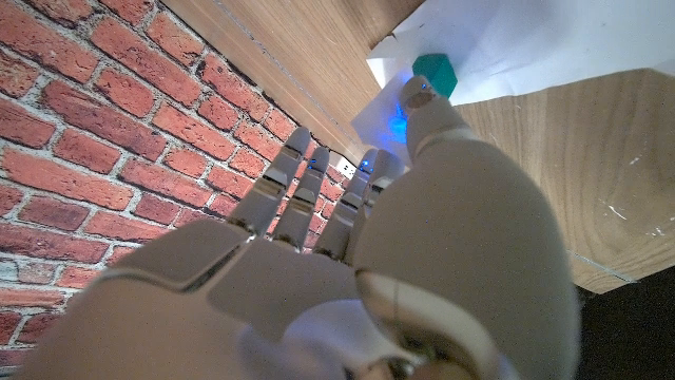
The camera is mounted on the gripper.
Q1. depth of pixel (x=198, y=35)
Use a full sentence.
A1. The distance from the camera to pixel (x=198, y=35) is 50.0 cm.

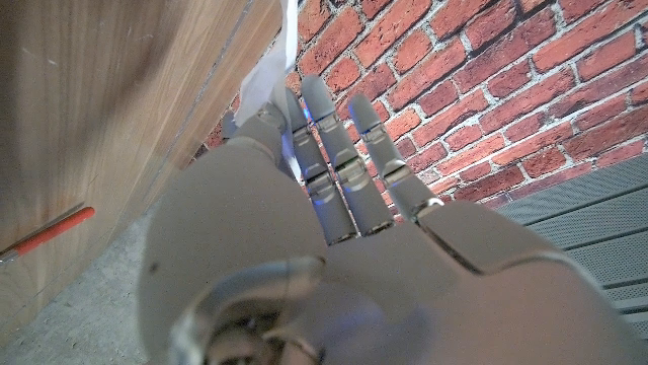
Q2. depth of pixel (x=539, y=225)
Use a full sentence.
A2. The distance from the camera to pixel (x=539, y=225) is 118.2 cm.

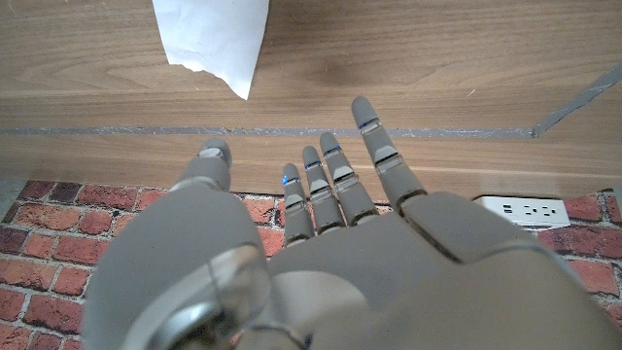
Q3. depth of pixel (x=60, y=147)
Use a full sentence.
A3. The distance from the camera to pixel (x=60, y=147) is 40.8 cm.

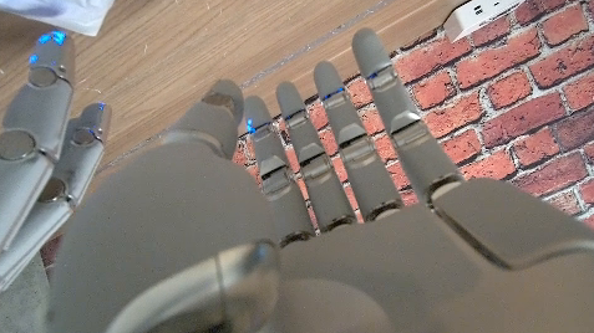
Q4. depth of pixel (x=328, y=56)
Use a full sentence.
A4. The distance from the camera to pixel (x=328, y=56) is 47.7 cm.

